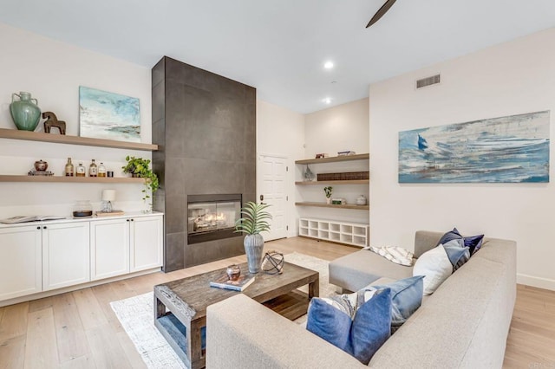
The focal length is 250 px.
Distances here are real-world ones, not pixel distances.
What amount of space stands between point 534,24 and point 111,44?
531 centimetres

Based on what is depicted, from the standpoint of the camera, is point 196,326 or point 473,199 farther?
point 473,199

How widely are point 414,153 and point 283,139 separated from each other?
9.70 ft

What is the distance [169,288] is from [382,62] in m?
4.16

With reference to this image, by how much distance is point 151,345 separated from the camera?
204 centimetres

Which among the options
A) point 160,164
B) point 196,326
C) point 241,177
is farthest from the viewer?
point 241,177

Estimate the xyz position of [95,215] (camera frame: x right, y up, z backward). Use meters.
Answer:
(-2.42, -0.41, -3.36)

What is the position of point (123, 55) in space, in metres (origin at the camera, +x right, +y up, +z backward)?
(-2.24, 1.89, -3.67)

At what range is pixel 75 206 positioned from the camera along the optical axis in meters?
3.35

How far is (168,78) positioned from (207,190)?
1801mm

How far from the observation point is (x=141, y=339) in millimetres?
2107

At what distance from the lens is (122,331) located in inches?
88.0

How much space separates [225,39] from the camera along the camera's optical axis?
3.29 m

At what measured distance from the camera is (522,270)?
128 inches

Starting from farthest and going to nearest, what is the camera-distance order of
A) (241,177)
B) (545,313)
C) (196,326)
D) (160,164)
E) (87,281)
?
1. (241,177)
2. (160,164)
3. (87,281)
4. (545,313)
5. (196,326)

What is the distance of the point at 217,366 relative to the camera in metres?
1.06

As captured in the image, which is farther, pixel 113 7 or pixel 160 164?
pixel 160 164

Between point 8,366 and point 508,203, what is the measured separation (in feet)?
17.4

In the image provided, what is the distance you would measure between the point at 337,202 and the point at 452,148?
2463 millimetres

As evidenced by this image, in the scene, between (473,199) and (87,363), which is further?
(473,199)

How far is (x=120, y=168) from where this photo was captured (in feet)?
12.4

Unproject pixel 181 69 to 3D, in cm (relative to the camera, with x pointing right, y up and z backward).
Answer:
(-146, 175, -384)

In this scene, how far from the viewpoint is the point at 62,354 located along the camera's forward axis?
1941mm
